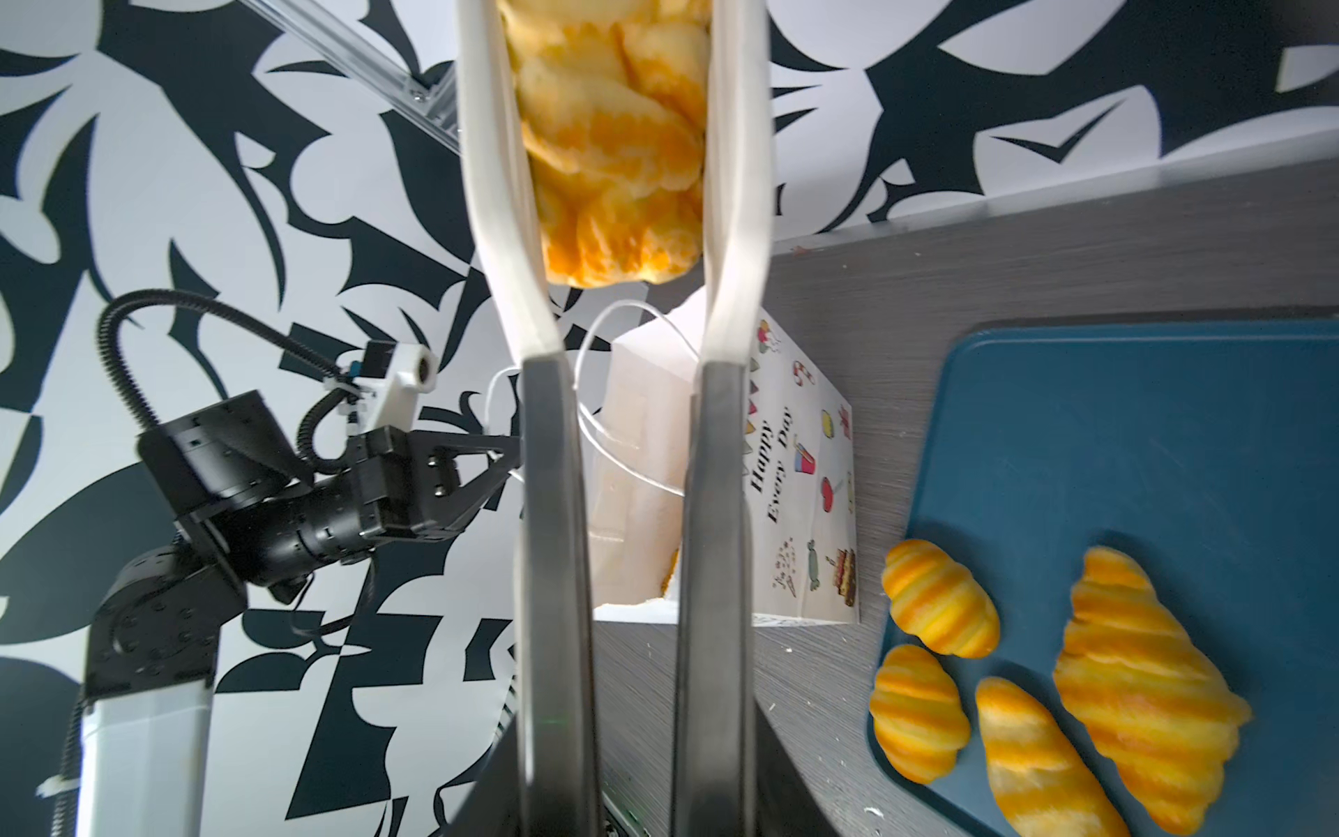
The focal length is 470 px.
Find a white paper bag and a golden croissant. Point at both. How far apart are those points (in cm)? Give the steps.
White paper bag: at (797, 431), depth ~ 40.1 cm
Golden croissant: at (923, 730), depth ~ 35.9 cm
Difference in the image plane ~ 23.0 cm
Depth difference = 40.1 - 35.9 = 4.2 cm
Distance = sqrt(difference in the image plane**2 + depth difference**2) = sqrt(23.0**2 + 4.2**2) = 23.4 cm
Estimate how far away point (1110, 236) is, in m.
0.397
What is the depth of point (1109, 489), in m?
0.351
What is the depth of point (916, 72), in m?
0.384
